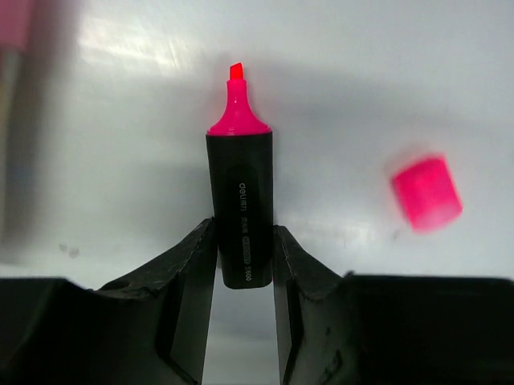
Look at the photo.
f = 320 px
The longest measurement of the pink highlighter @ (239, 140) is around 10.0 cm.
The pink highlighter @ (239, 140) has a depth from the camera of 12.6 cm.
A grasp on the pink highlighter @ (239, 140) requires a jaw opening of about 2.7 cm.
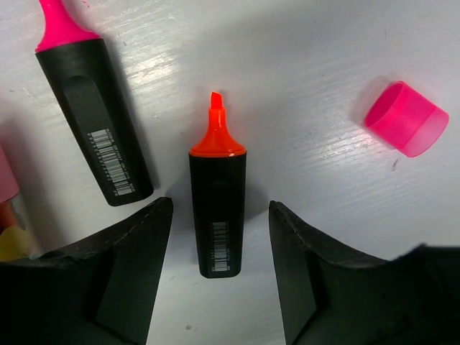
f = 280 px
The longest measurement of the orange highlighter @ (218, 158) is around 9.7 cm.
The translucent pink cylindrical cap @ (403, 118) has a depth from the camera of 13.3 cm.
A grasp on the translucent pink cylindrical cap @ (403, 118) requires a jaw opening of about 3.4 cm.
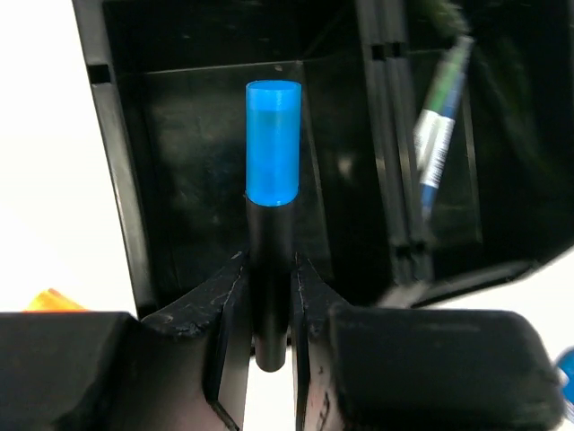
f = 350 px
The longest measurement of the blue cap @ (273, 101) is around 3.4 cm.
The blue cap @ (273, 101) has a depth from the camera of 8.9 cm.
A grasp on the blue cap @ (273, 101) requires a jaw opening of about 1.5 cm.
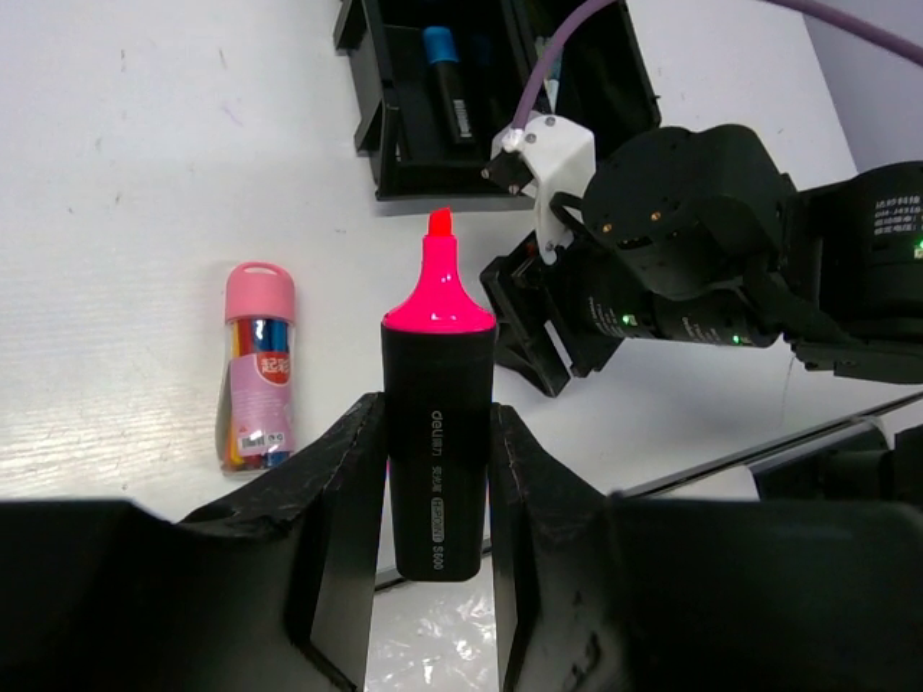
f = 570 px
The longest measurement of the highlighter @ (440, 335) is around 9.7 cm.
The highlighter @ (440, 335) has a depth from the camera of 12.7 cm.
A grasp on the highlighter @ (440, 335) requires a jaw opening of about 2.6 cm.
